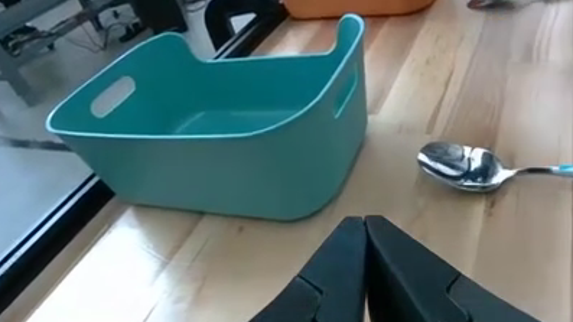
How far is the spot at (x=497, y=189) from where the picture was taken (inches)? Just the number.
10.3
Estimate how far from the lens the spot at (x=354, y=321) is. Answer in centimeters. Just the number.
6.0
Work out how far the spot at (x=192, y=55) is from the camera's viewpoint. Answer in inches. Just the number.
16.2
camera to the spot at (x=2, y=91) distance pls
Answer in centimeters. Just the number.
355.8
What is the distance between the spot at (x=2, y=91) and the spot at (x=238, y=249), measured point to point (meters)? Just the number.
3.889
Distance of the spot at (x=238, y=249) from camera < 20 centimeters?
No
